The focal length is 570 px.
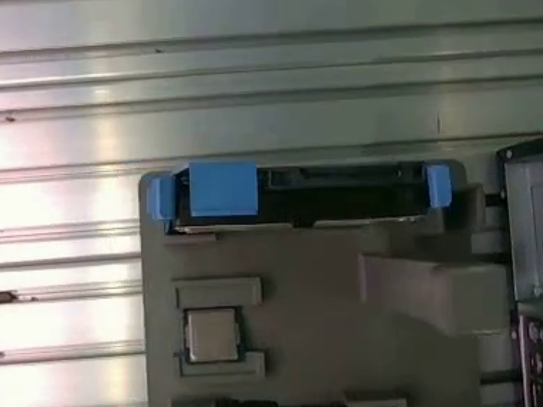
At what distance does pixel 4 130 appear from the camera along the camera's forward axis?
0.358 metres

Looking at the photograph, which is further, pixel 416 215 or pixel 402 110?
pixel 402 110

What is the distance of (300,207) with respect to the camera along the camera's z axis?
224 mm

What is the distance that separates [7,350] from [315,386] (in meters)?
0.203

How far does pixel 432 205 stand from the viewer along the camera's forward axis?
0.735 ft

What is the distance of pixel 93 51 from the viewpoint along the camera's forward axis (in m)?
0.370

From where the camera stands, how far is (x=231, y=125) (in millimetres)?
379

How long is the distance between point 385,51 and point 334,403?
0.776 feet

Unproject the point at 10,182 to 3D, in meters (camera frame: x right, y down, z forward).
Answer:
(-0.172, -0.014, 0.357)

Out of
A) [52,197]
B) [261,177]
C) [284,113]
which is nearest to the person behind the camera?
[261,177]

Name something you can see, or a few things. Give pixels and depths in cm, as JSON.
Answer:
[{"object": "small square silver chip", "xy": [210, 335], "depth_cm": 35.2}, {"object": "flat silver disk", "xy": [324, 185], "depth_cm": 22.6}, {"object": "slatted metal counter", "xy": [252, 32], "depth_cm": 38.4}, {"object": "grey plastic holder block", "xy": [443, 293], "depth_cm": 24.3}]

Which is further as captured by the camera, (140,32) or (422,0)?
(422,0)

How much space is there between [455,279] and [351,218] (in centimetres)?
5.2

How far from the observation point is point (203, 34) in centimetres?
37.9

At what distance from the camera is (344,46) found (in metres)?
0.392

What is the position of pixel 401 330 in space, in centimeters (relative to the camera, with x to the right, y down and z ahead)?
(8.4, 8.3, 37.9)

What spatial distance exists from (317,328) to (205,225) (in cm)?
17.7

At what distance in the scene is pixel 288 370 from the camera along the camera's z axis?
1.202ft
